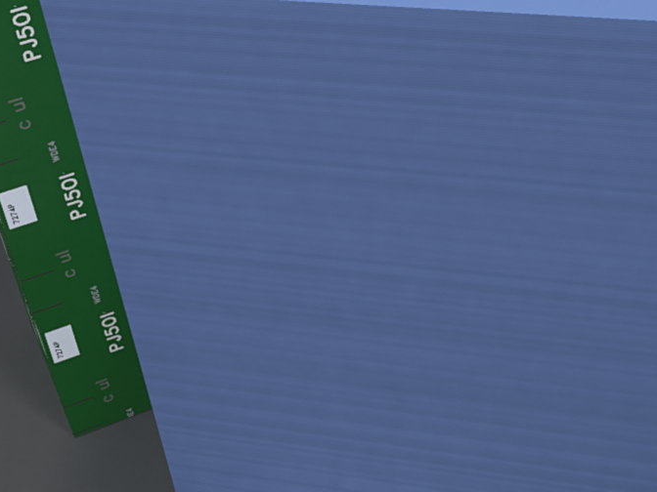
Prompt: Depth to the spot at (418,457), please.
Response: Approx. 34.4 centimeters

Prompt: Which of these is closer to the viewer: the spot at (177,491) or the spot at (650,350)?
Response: The spot at (650,350)

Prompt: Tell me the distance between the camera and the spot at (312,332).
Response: Approx. 32.5 centimeters

